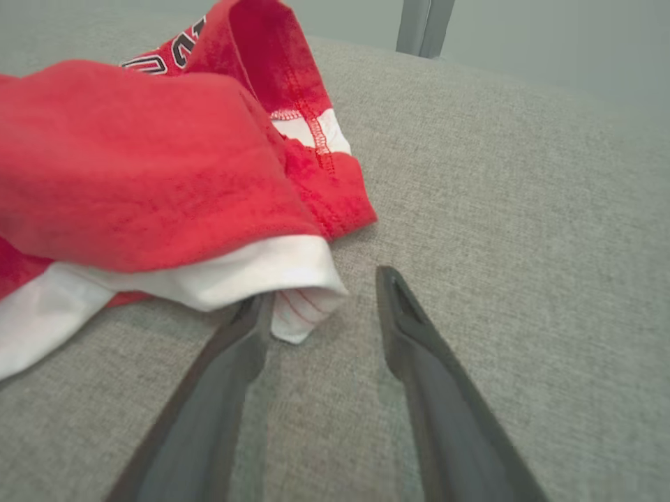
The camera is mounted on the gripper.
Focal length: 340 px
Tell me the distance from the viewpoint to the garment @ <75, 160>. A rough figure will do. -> Its depth is about 82 millimetres.
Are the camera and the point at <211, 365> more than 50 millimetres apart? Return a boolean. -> True
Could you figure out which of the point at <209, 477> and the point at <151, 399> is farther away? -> The point at <151, 399> is further away.
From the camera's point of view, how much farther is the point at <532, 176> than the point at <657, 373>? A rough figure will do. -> Something like 58 millimetres.
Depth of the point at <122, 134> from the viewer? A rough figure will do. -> About 96 millimetres.
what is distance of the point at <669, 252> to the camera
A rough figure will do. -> 149 millimetres, roughly.
